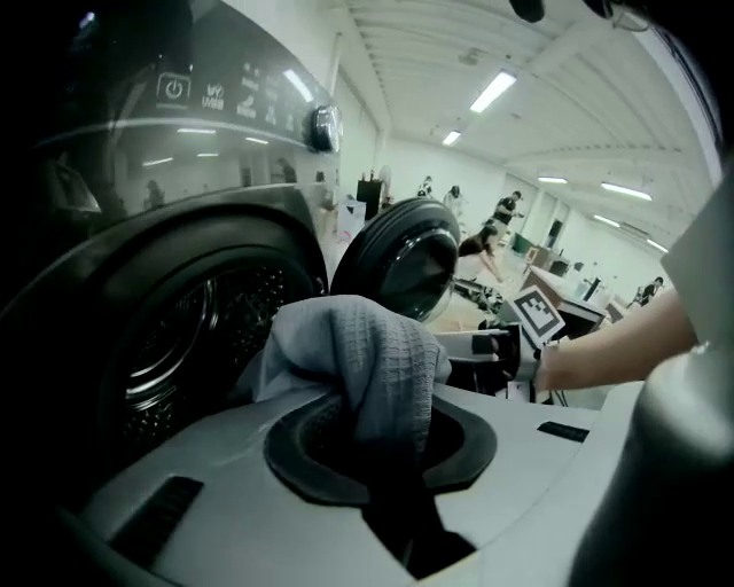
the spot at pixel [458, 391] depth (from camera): 8.0 centimetres
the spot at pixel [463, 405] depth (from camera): 6.6 centimetres
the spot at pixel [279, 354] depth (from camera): 9.6 centimetres
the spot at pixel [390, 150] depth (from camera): 435.0 centimetres
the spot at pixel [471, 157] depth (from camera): 408.6 centimetres
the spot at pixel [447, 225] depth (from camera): 41.0 centimetres
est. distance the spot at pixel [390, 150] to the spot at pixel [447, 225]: 569.5 centimetres
